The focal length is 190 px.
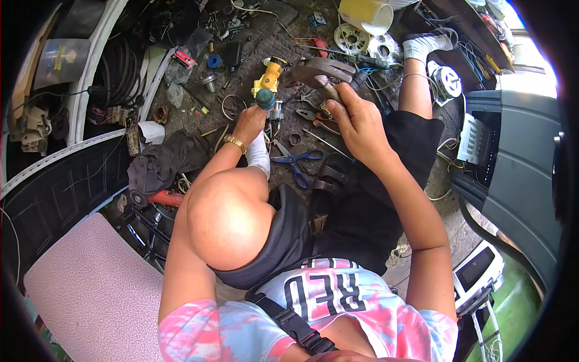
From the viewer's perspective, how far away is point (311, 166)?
0.653m

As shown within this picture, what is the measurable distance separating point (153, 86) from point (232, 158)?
0.540 m

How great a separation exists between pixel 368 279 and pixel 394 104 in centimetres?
56.4

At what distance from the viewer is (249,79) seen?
1.826 feet

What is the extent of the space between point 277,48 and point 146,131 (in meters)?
0.545

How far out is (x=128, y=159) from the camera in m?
0.641

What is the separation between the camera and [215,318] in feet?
0.522

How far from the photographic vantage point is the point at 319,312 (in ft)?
0.639

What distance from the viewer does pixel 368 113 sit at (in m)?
0.213

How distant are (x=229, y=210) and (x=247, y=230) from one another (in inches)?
1.17

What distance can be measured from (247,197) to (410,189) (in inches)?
9.31

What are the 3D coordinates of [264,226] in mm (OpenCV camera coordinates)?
(-23, 56, 225)

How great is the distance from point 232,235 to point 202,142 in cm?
55.9

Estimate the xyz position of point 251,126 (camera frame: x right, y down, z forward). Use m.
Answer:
(-0.075, -0.133, 0.435)

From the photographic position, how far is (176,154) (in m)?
0.624

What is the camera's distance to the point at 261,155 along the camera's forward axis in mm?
549

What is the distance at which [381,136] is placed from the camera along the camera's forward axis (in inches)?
9.01

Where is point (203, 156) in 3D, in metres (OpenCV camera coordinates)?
(-0.305, -0.095, 0.668)
